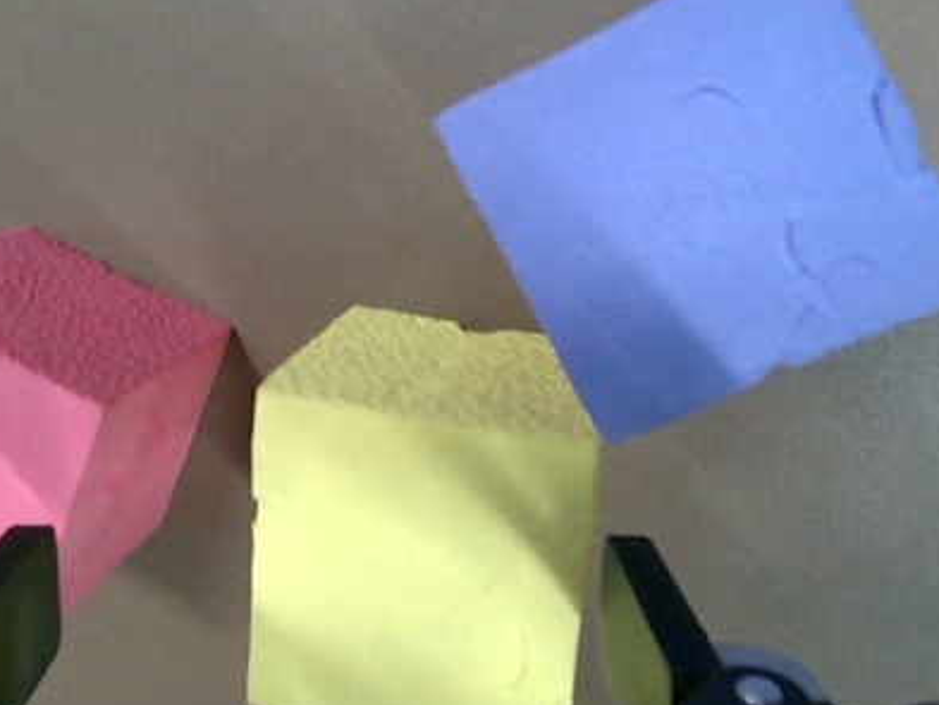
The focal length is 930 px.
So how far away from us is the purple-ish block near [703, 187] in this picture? roughly 13.7 cm
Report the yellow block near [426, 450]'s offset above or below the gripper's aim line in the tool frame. 2.7 cm up
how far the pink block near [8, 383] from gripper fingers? roughly 7.0 cm
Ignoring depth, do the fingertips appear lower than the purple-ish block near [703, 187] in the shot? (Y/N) Y
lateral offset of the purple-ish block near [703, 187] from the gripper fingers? 5.7 cm right
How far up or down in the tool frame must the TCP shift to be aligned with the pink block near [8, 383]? 3.3 cm up
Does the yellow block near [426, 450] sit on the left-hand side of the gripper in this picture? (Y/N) N
